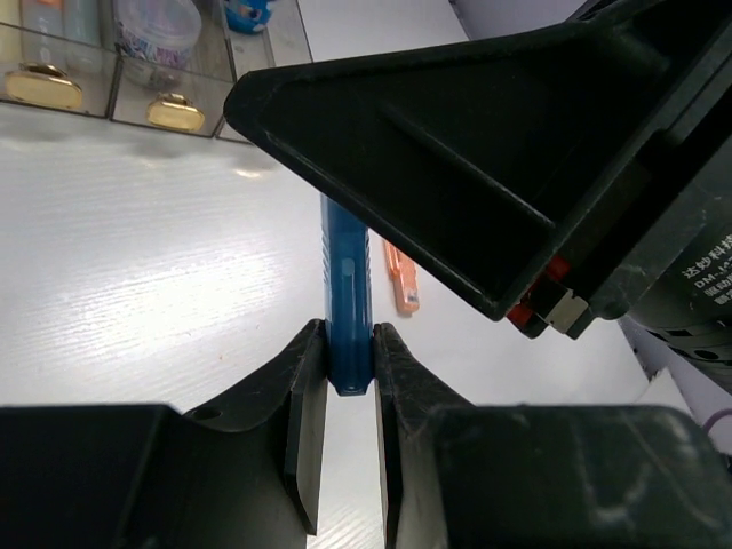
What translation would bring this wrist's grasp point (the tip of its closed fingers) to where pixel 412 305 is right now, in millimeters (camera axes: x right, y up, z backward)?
(46, -7, -270)

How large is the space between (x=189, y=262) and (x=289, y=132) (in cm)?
25.2

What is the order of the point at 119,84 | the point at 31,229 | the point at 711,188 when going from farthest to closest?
the point at 119,84, the point at 31,229, the point at 711,188

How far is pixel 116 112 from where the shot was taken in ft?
1.059

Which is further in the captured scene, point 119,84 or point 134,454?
point 119,84

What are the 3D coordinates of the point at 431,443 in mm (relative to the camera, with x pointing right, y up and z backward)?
(5, -12, -33)

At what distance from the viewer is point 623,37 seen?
91mm

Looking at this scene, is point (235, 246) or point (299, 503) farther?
point (235, 246)

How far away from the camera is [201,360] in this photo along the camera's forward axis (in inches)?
12.00

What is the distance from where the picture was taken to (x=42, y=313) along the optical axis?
26.2 cm

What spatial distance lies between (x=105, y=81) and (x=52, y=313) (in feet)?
0.512

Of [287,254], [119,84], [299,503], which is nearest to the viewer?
[299,503]

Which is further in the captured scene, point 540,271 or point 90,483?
point 540,271

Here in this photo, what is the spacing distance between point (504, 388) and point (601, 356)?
0.713 feet

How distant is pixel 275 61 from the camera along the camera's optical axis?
447 mm

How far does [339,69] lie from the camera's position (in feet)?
0.318

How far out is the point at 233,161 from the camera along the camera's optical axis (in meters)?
0.379

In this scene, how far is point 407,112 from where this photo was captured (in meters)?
0.099

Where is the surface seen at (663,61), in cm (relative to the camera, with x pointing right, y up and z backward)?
(6.1, 4.6, -9.2)

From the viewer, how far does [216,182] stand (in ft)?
1.190

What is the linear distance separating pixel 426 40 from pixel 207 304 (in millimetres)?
530

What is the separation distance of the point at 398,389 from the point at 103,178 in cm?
30.9

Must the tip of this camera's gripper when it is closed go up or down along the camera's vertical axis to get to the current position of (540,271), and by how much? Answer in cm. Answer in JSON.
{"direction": "up", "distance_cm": 1.8}

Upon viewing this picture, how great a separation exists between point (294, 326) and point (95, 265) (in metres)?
0.144

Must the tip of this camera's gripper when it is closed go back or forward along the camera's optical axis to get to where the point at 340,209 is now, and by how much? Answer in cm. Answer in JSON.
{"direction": "back", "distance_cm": 3.3}

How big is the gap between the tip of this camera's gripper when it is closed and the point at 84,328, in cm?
20.9

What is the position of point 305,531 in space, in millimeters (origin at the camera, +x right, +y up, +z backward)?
(-11, -45, -80)
